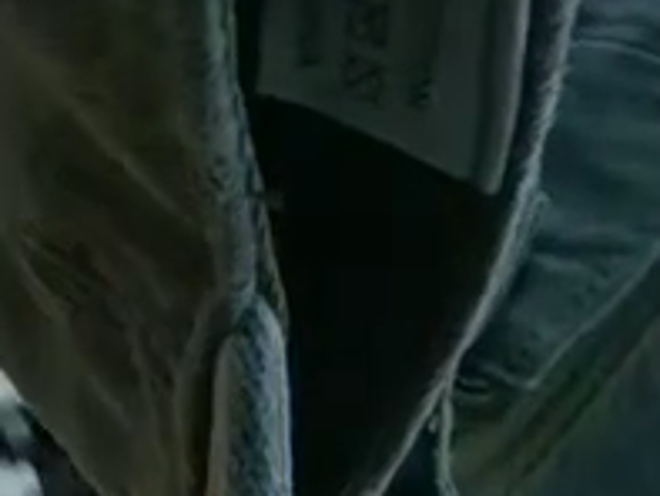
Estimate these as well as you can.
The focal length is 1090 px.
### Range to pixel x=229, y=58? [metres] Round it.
0.09 m.

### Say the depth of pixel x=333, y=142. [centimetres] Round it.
11 cm.

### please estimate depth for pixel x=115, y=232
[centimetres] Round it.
10 cm.

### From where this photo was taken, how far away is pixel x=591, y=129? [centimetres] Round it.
18 cm.

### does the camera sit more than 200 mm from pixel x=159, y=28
No.

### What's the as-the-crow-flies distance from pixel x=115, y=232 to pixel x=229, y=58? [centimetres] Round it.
2 cm.

